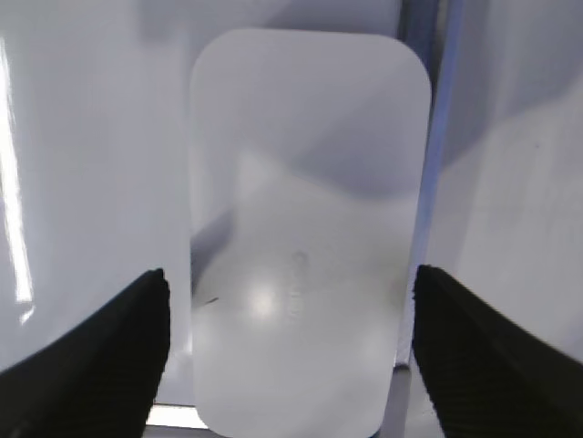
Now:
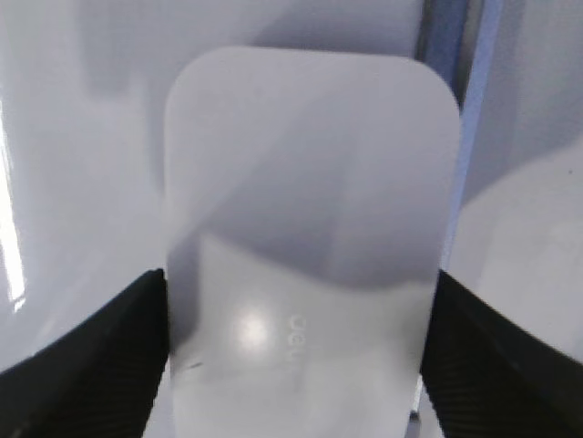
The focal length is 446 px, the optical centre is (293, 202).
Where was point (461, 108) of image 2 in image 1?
[434, 83]
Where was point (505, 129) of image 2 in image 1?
[474, 104]
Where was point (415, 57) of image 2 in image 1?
[397, 38]
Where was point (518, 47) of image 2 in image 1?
[484, 34]
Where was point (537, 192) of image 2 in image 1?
[504, 160]
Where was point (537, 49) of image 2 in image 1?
[500, 36]
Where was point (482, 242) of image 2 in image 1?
[458, 205]
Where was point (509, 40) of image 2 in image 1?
[476, 28]
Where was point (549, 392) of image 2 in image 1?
on the gripper
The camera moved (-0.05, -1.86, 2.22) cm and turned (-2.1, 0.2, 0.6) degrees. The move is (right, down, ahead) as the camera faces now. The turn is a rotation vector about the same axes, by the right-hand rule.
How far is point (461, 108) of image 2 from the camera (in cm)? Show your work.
In image 1: (434, 83)
Lens distortion: small
With the camera's turn undone = (434, 83) rotated by (2.1, -0.2, -0.6) degrees = (432, 64)
Disparity in y = 64 - 108 = -44 px
Pixels from centre = 64 - 202 = -138 px
Depth = (focal length * move down - pixels from centre * move ahead) / disparity = (446 * (-1.86) - (-138) * 2.22) / (-44) = (-829.56 - (-306.36)) / (-44) = -523.2 / (-44) = 11.9 cm
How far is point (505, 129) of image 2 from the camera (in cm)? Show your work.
In image 1: (474, 104)
Lens distortion: small
With the camera's turn undone = (474, 104) rotated by (2.1, -0.2, -0.6) degrees = (473, 85)
Disparity in y = 85 - 129 = -44 px
Pixels from centre = 85 - 202 = -117 px
Depth = (focal length * move down - pixels from centre * move ahead) / disparity = (446 * (-1.86) - (-117) * 2.22) / (-44) = (-829.56 - (-259.74)) / (-44) = -569.82 / (-44) = 13.0 cm
